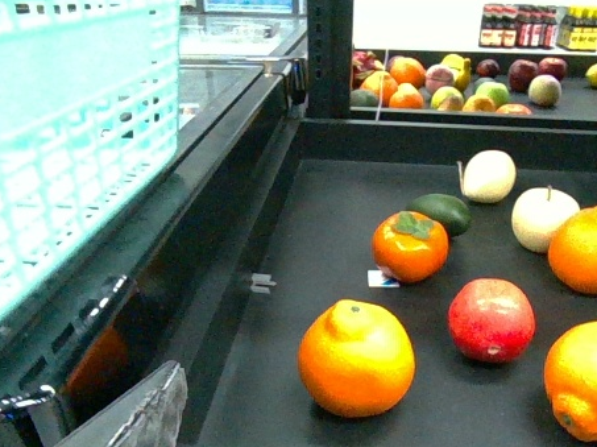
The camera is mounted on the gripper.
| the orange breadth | 9.3 centimeters |
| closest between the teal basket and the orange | the teal basket |
